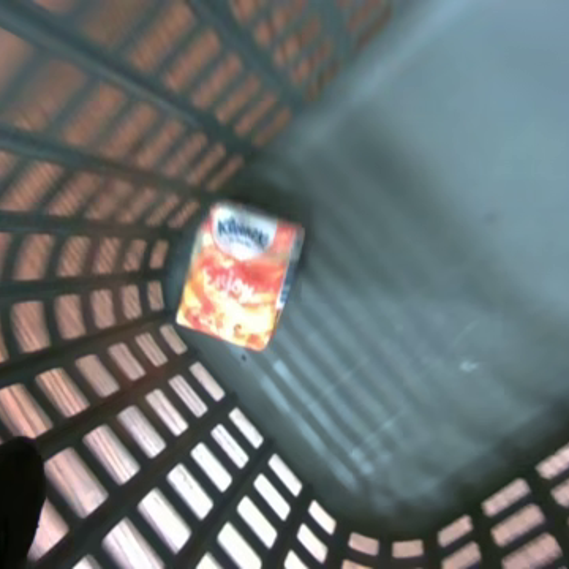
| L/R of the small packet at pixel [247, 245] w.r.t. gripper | left |
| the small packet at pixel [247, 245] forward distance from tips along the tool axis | 19.6 cm |
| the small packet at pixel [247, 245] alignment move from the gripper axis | 3.2 cm to the left, 3.4 cm down |
